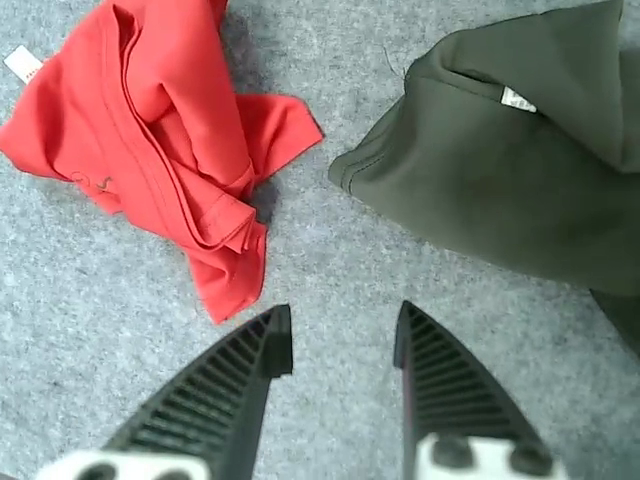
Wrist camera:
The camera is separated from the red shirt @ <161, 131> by 230mm.
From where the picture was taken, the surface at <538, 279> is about 254mm away.
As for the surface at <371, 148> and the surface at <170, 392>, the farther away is the surface at <371, 148>.
